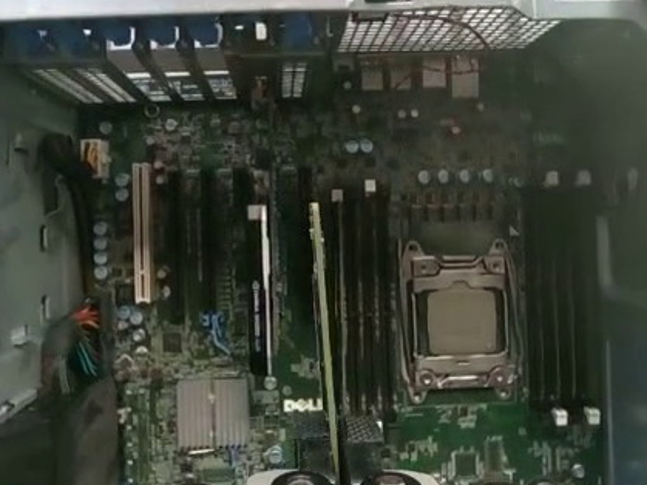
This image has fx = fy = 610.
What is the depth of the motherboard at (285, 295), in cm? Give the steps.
Real span ~ 30.4 cm
Edge pixels: (110, 305), (587, 280)
Apparent span = sqrt((587 - 110)**2 + (305 - 280)**2) = 478 px
Distance from the camera = focal length * real span / apparent span = 610 * 30.4 / 478 = 38.8 cm
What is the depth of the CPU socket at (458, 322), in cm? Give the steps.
Real span ~ 8.4 cm
Edge pixels: (456, 255), (460, 388)
Apparent span = sqrt((460 - 456)**2 + (388 - 255)**2) = 133 px
Distance from the camera = focal length * real span / apparent span = 610 * 8.4 / 133 = 38.5 cm
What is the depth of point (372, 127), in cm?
39.3
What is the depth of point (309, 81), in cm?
34.1
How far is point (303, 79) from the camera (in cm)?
33.6
